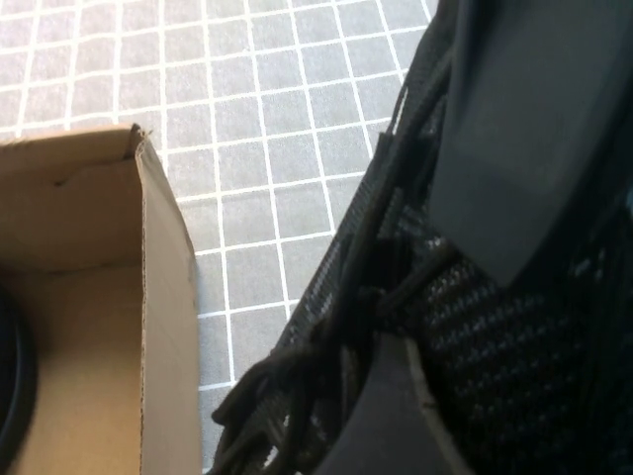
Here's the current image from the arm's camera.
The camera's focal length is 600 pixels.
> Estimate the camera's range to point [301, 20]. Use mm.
525 mm
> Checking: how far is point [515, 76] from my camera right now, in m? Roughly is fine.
0.08 m
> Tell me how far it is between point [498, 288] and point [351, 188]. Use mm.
348 mm
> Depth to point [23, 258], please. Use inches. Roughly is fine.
15 in
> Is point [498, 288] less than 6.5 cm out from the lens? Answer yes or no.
no
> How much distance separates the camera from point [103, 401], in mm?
358 mm
